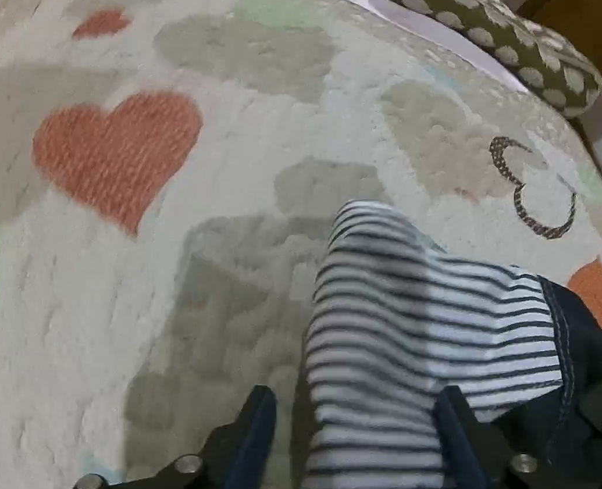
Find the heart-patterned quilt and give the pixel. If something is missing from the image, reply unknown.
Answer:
<127, 316>
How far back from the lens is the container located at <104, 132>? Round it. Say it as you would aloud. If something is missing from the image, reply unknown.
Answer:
unknown
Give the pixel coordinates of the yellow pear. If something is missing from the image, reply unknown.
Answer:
unknown
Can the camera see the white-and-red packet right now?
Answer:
No.
